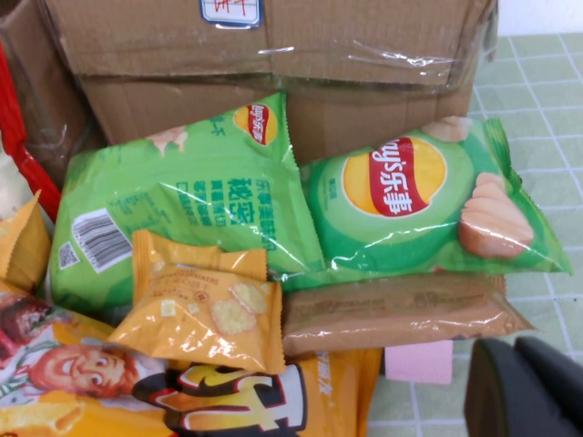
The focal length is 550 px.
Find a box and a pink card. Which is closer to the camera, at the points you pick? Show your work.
Box: pixel (387, 41), depth ≈ 33.5 cm
Pink card: pixel (425, 363), depth ≈ 29.8 cm
Comparison: 29.8 < 33.5
Closer to the camera: pink card
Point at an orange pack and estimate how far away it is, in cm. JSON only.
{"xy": [195, 314], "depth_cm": 27.9}
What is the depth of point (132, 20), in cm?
35.5
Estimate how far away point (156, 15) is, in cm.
34.8
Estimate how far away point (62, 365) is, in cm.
26.0
